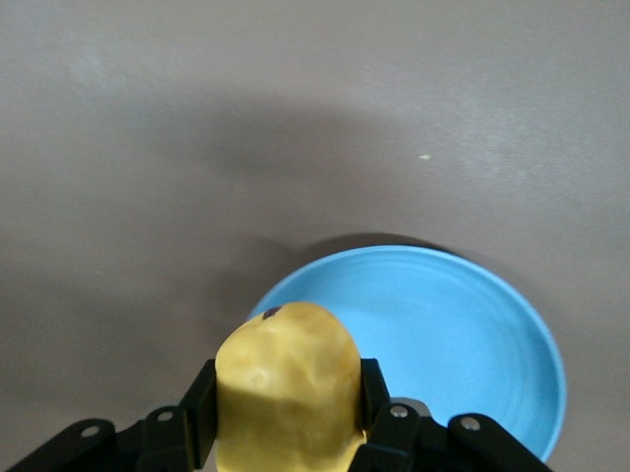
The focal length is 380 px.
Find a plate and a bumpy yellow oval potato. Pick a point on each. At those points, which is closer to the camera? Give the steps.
Plate: pixel (458, 341), depth ≈ 22.7 cm
Bumpy yellow oval potato: pixel (289, 366), depth ≈ 13.3 cm
Compare the depths: 13.3 < 22.7
Closer to the camera: bumpy yellow oval potato
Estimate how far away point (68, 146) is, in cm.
24.3
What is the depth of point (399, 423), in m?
0.108
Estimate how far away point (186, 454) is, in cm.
8.9
